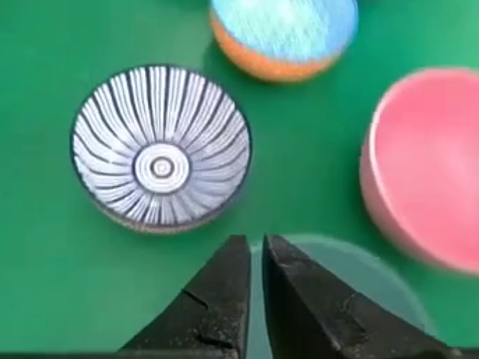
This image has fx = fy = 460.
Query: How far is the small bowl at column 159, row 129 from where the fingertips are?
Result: about 24.8 cm
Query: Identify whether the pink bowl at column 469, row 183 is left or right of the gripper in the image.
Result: right
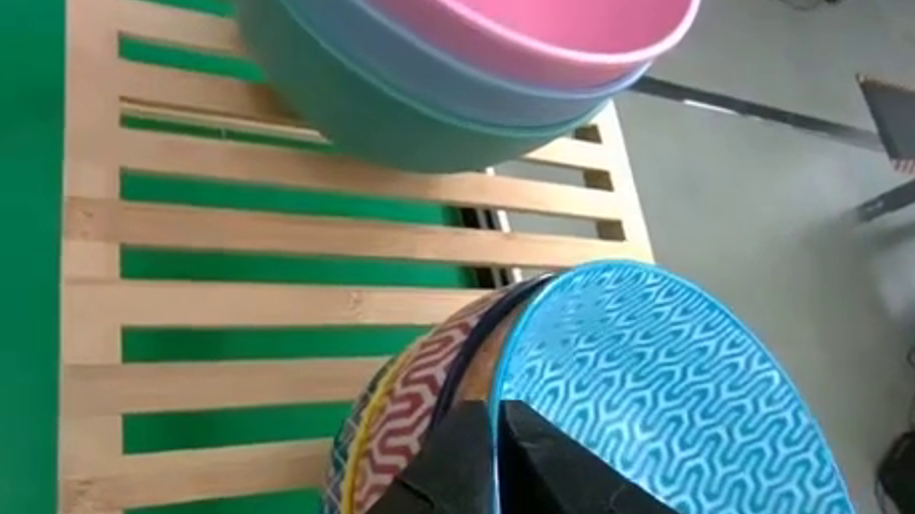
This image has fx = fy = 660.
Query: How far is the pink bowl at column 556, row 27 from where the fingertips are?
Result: about 18.6 cm
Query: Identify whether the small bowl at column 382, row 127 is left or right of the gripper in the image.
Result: left
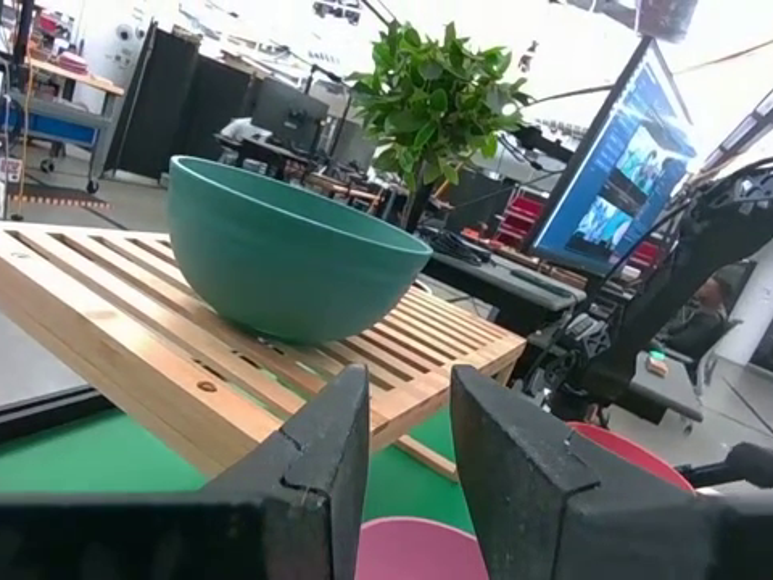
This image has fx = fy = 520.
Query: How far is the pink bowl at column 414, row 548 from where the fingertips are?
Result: about 26.4 cm
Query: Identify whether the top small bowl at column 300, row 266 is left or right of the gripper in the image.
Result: left
